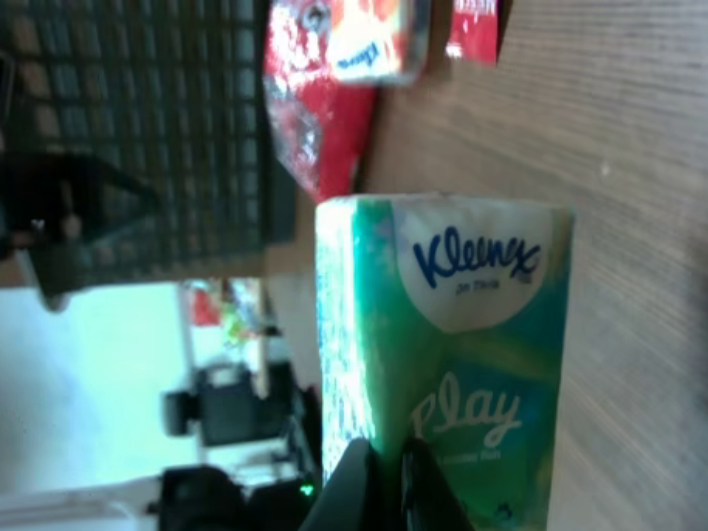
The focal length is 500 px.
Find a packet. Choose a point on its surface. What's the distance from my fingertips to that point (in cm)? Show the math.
Where the fingertips would meet: at (387, 462), depth ~ 9.5 cm
Packet: at (443, 268), depth ~ 8.5 cm
Forward = object depth - fingertip depth = 8.5 - 9.5 = -1.0 cm
Right of the fingertips ~ 0.9 cm
Down from the fingertips ~ -3.6 cm
Straight-line distance = sqrt(forward**2 + right**2 + down**2) = sqrt((-1.0)**2 + 0.9**2 + (-3.6)**2) = 3.8 cm
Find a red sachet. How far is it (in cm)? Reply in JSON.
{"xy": [471, 45], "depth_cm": 19.9}
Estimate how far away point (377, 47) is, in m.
0.224
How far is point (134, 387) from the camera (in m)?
2.608
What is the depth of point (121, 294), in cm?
245.1
